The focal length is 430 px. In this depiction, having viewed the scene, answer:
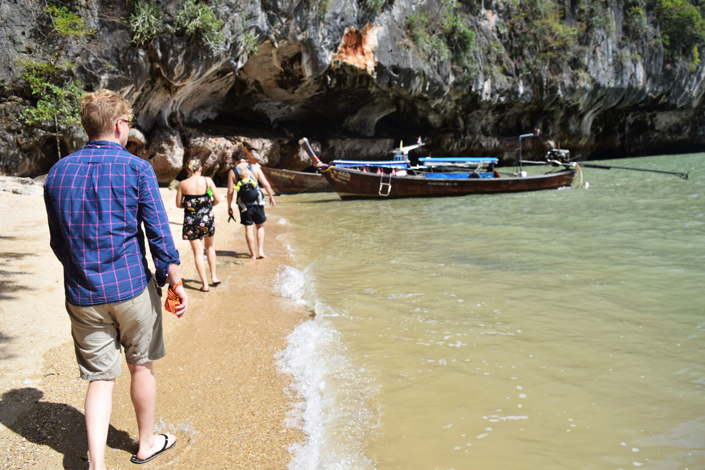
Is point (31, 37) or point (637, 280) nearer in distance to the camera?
point (637, 280)

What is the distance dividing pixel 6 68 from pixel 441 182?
12121 mm

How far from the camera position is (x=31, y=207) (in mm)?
8203

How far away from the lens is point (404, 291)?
16.4ft

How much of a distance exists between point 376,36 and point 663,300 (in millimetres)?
14992

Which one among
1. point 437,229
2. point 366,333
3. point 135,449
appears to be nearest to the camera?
point 135,449

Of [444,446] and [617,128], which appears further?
[617,128]

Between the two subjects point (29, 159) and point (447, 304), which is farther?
point (29, 159)

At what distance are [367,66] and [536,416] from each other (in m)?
15.9

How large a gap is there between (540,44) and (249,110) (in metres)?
16.9

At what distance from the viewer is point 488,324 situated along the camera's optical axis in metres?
4.02

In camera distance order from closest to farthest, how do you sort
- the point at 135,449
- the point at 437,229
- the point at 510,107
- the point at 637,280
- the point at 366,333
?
the point at 135,449, the point at 366,333, the point at 637,280, the point at 437,229, the point at 510,107

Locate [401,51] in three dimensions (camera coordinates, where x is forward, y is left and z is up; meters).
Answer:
(17.44, -2.00, 7.46)

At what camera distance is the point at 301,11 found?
1410 centimetres

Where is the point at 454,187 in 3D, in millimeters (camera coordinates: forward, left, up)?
(14805, -3540, 1653)

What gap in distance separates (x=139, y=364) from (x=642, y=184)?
18014 millimetres

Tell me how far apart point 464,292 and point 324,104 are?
53.2ft

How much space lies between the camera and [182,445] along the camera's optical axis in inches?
94.4

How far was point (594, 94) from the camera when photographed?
87.6 ft

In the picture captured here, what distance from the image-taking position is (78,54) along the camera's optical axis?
34.3ft

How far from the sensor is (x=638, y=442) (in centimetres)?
247

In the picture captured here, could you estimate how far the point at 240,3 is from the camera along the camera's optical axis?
12.7 meters

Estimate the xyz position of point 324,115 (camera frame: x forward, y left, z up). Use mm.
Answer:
(20625, 1345, 5768)
